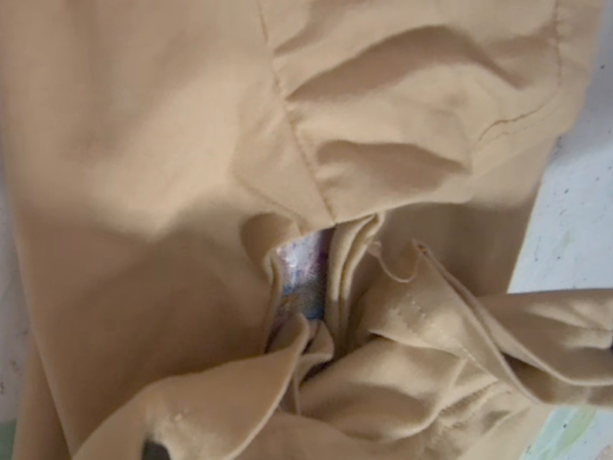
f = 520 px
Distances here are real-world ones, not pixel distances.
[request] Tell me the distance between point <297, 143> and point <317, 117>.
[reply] 0.3 in
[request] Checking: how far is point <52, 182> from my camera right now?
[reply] 4.0 in
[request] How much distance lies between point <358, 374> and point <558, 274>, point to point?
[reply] 6.9 in
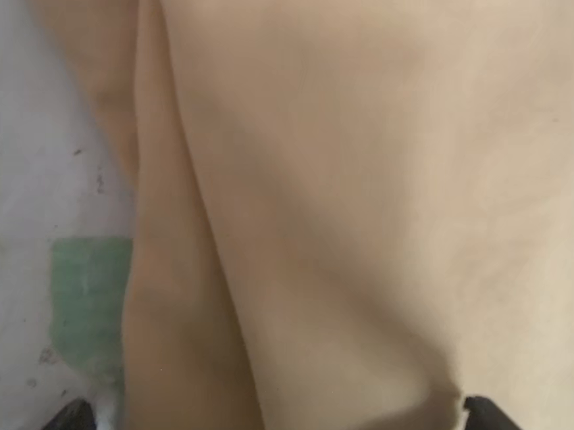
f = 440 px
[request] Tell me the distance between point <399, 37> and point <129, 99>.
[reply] 2.0 in
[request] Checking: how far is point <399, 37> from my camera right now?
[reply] 3.1 in
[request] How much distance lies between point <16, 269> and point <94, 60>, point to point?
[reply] 1.6 in
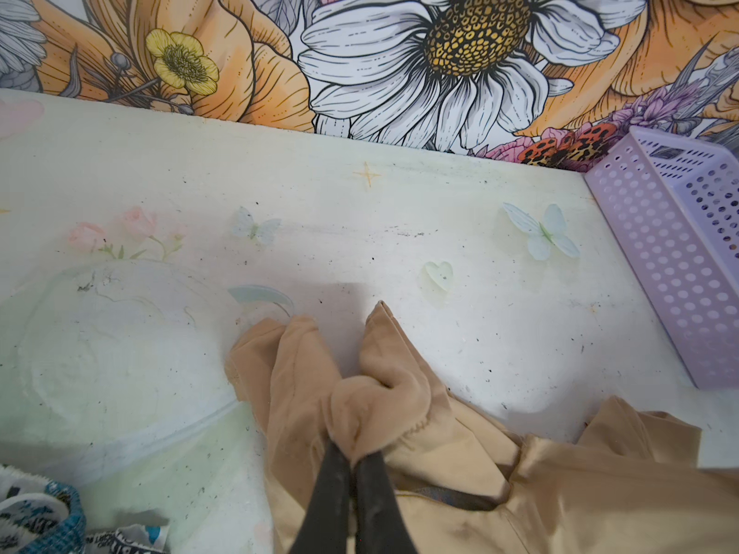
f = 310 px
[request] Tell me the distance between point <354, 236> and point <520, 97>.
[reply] 10.8 in
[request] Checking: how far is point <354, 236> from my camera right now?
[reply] 12.7 in
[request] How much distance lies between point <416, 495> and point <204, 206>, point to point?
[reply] 11.1 in
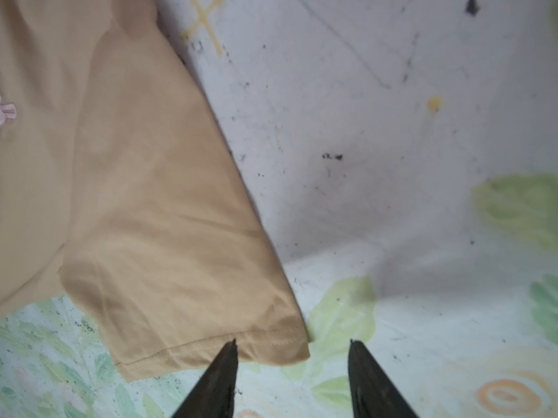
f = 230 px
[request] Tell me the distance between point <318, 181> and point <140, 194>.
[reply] 4.0 in
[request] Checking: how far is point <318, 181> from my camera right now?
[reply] 4.0 in
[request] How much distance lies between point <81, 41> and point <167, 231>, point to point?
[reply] 3.7 in
